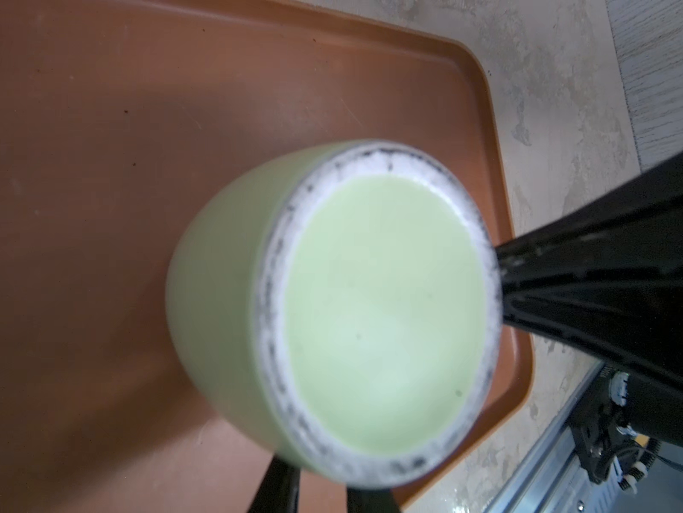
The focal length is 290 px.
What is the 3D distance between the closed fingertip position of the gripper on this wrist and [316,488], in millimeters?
89

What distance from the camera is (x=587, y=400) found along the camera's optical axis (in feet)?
1.024

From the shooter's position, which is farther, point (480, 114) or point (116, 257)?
point (480, 114)

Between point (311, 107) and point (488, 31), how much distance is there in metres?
0.220

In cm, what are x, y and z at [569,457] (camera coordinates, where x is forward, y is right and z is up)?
(29.6, 21.9, -18.0)

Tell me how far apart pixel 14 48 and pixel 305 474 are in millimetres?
214

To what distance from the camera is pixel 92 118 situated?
11.0cm

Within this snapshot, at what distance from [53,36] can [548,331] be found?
0.209 meters

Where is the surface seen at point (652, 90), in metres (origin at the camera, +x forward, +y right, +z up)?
(0.463, 0.477, 0.239)

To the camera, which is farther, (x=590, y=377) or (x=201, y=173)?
(x=590, y=377)

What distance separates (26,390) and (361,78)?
0.216m

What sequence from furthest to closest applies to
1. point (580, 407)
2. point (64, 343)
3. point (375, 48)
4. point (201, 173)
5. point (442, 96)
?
point (580, 407) > point (442, 96) > point (375, 48) > point (201, 173) > point (64, 343)

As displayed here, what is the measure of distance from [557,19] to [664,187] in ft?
1.330

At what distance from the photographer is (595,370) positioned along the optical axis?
1.101 feet

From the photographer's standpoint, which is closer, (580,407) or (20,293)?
(20,293)

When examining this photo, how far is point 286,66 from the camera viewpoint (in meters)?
0.157

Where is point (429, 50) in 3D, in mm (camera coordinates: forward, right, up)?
(215, 65, 145)

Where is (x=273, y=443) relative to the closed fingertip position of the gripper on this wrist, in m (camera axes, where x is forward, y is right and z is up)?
(-0.045, -0.005, 0.018)

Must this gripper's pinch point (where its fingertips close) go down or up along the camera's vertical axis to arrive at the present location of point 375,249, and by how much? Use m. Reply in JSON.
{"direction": "up", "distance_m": 0.049}

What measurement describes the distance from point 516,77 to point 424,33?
0.145 meters

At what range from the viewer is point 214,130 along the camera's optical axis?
13.5cm

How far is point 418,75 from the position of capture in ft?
0.694

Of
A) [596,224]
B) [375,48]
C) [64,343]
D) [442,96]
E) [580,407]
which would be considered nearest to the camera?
[596,224]

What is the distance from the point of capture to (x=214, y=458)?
0.424 feet

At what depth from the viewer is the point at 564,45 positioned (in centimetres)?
35.3

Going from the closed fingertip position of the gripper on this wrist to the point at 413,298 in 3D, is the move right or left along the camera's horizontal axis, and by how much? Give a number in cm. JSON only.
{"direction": "right", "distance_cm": 2.0}

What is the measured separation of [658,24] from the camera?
439 mm
